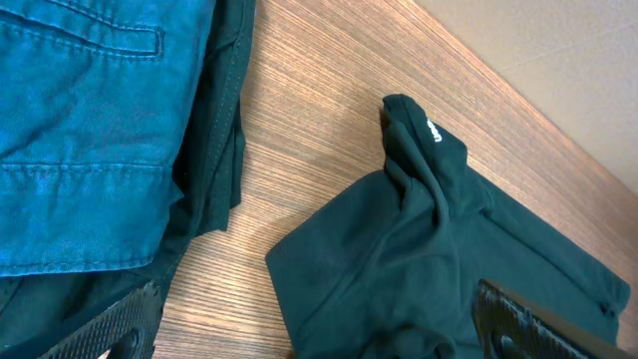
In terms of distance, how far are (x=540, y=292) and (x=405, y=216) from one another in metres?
0.295

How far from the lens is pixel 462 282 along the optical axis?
34.9cm

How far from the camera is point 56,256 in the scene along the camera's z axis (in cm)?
11.3

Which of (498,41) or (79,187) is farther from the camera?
(498,41)

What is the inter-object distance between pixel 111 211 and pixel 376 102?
260 millimetres

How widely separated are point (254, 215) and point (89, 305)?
0.117 meters

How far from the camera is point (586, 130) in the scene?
1.610 ft

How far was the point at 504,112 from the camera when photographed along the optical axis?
43.6 cm

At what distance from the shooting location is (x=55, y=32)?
12.7 centimetres

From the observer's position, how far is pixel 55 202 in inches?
4.64

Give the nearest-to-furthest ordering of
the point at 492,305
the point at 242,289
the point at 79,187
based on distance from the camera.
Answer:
1. the point at 492,305
2. the point at 79,187
3. the point at 242,289

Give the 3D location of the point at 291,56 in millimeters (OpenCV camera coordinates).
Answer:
(-24, -108, 281)

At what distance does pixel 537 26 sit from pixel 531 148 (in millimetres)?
174

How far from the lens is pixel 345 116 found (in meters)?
0.303

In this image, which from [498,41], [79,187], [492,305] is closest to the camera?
[492,305]

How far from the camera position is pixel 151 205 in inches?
5.11

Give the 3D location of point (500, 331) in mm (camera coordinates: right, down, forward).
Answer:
(46, 39, 82)

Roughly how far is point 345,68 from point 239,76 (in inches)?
5.49

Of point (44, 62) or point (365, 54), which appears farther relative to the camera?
point (365, 54)

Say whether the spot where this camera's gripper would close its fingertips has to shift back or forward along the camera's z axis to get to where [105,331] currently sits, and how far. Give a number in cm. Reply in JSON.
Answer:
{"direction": "back", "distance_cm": 2.4}

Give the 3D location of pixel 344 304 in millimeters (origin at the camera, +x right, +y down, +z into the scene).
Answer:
(19, 96, 248)

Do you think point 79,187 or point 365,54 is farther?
point 365,54

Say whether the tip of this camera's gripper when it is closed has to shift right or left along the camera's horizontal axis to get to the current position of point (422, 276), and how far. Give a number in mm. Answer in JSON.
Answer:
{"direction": "right", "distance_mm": 86}

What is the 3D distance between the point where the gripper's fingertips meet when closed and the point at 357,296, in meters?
0.172

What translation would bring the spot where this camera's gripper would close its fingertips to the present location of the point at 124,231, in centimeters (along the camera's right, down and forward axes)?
(-7.4, -1.4, 2.8)

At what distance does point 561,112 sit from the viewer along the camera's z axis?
1.550ft

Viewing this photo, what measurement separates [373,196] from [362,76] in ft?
0.401
